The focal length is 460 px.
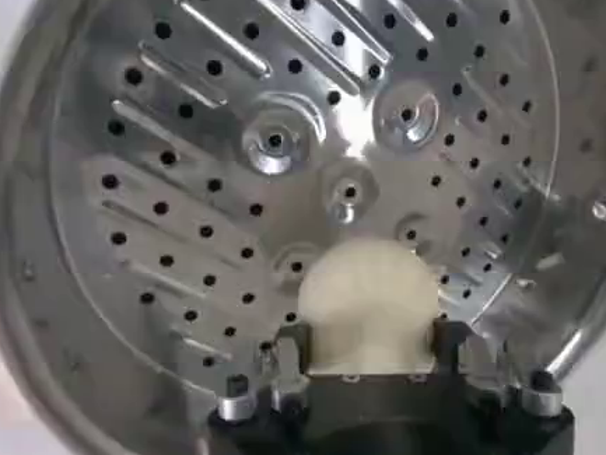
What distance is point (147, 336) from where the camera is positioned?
246 millimetres

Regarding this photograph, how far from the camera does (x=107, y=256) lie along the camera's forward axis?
0.225 meters

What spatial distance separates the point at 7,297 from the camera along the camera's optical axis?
0.150m

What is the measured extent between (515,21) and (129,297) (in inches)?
9.80

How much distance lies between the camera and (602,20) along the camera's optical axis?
7.93 inches

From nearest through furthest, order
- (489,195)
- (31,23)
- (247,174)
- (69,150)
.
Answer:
1. (31,23)
2. (69,150)
3. (247,174)
4. (489,195)

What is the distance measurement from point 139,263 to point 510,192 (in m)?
0.220

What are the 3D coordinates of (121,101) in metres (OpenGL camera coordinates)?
(-0.077, 0.054, -0.202)

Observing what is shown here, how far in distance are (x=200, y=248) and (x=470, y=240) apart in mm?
165

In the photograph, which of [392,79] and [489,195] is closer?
[392,79]

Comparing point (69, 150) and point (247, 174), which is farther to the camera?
point (247, 174)

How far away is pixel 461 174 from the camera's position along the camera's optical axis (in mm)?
263

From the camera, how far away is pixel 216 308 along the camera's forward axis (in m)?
0.254

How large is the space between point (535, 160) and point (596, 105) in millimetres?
48

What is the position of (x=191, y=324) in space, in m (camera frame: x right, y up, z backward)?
(-0.059, -0.052, -0.254)

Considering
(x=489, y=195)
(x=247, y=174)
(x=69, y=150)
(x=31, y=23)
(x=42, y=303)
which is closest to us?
(x=31, y=23)

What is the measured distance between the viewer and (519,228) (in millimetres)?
291

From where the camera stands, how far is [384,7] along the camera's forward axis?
216mm

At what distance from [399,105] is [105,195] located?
150 mm

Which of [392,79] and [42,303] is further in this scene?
[392,79]

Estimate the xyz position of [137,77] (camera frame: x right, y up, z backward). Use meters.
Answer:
(-0.069, 0.063, -0.201)

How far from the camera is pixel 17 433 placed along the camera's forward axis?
1.339 ft

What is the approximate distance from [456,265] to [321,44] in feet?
0.526
